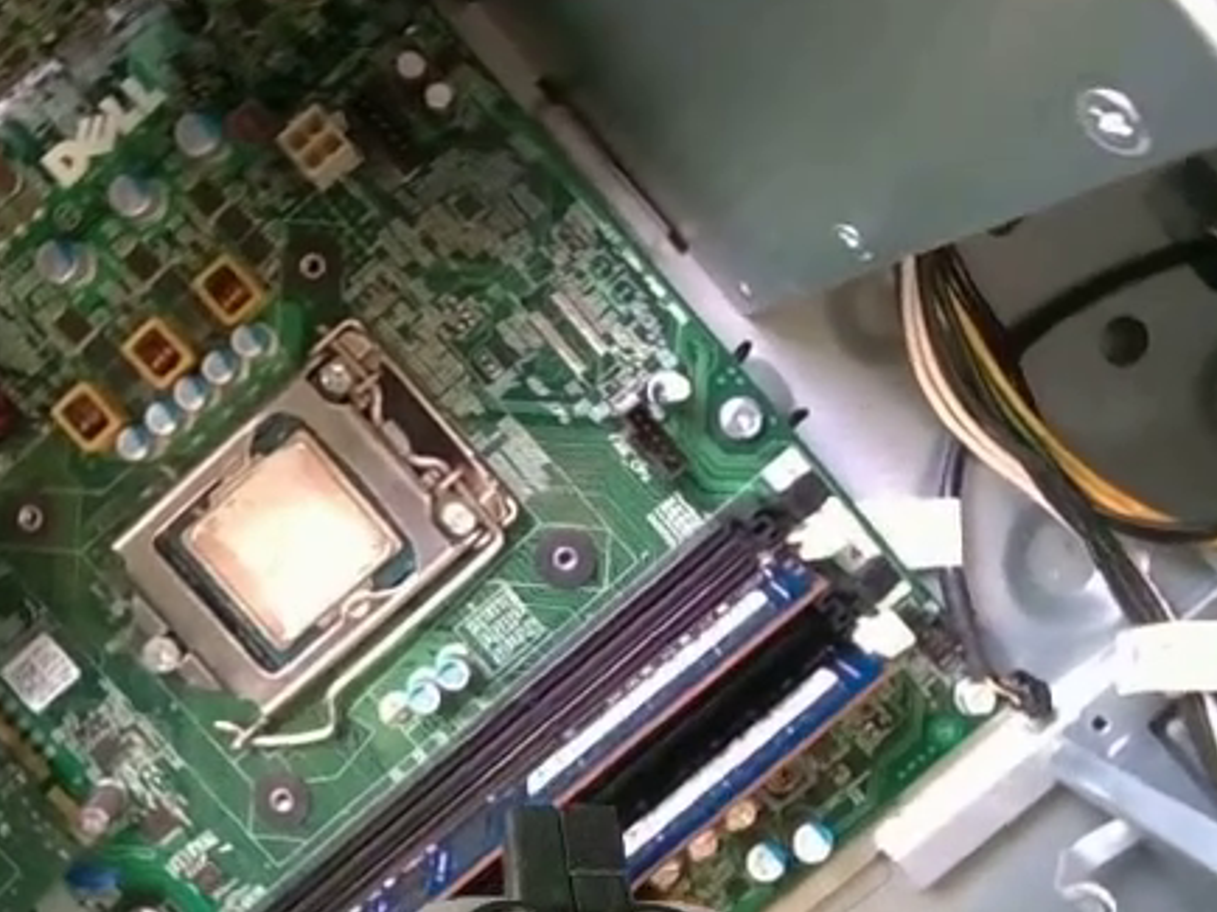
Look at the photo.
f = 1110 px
How far away from the viewer does the motherboard sit (cm)?
21.3 cm
How wide do my fingers need to spread to hold the processor socket near column 309, row 540 (cm)?
6.7 cm
Estimate the true distance between the motherboard near column 228, row 489 and the processor socket near column 309, row 540. [cm]
1.8 cm
